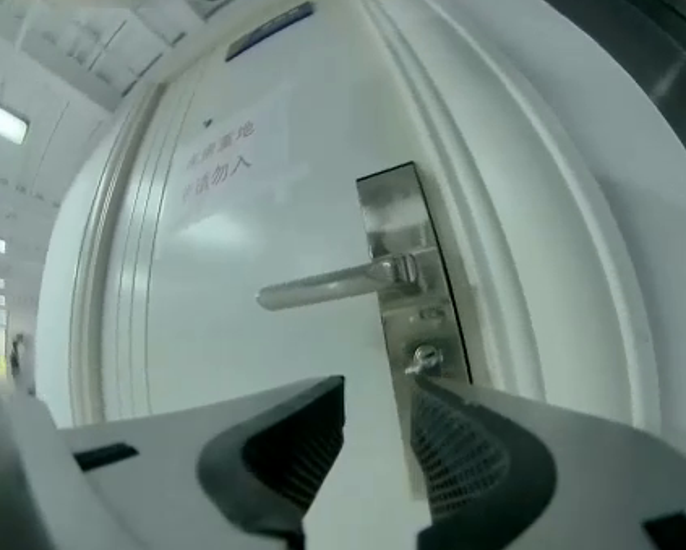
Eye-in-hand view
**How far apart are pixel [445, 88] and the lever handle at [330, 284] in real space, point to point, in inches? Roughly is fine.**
9 inches.

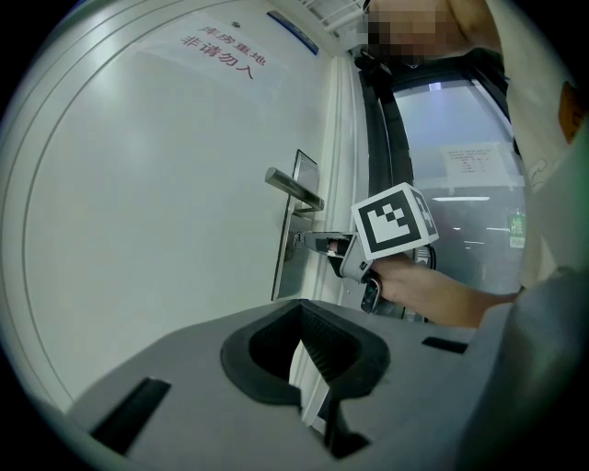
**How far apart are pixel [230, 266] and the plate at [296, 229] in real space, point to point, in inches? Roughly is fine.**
6 inches.

